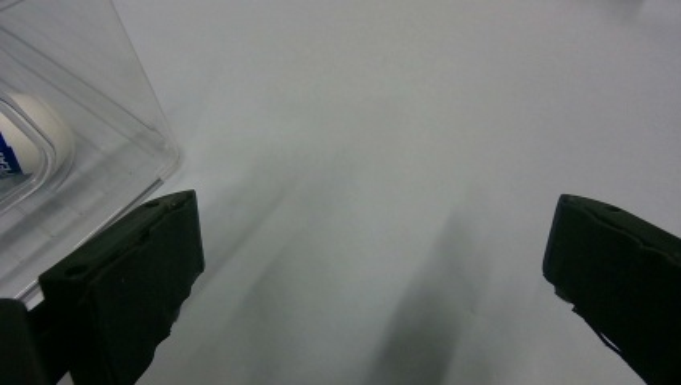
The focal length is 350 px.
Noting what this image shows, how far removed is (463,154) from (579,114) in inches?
2.93

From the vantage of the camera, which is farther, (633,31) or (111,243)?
(633,31)

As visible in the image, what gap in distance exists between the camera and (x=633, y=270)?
0.066m

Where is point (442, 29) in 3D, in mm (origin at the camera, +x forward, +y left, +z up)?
(198, -58, 93)

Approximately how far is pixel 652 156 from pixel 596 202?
132 millimetres

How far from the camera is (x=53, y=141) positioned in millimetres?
119

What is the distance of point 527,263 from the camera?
0.134 meters

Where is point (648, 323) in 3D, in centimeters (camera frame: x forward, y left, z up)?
(6.4, -5.7, -2.4)

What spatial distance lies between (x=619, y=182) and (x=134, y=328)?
0.637 ft

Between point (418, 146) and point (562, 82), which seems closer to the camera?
point (418, 146)

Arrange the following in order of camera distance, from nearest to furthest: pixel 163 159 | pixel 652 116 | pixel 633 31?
pixel 163 159
pixel 652 116
pixel 633 31

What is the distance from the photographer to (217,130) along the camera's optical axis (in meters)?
0.147

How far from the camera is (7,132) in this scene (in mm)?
107

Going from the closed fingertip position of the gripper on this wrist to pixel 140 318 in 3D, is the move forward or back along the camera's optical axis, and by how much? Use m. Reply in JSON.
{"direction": "back", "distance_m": 0.049}

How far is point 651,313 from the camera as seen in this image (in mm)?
64

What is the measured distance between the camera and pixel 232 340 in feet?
0.359

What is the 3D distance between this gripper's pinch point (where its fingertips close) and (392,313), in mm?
35

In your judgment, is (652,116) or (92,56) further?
(652,116)

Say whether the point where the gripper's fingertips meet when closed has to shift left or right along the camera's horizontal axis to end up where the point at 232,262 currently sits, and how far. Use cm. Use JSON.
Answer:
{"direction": "left", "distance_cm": 4.7}

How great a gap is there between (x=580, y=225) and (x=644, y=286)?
1.7 centimetres

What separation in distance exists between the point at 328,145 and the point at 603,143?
0.136 metres

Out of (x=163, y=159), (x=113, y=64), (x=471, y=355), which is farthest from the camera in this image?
(x=113, y=64)

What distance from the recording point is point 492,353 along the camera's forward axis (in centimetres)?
11.7

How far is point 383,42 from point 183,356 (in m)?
0.169

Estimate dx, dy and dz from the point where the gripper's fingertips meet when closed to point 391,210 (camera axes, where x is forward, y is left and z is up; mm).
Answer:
(25, -10, 0)

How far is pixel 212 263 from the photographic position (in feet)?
0.394

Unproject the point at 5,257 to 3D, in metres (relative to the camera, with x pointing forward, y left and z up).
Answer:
(0.111, 0.107, -0.021)
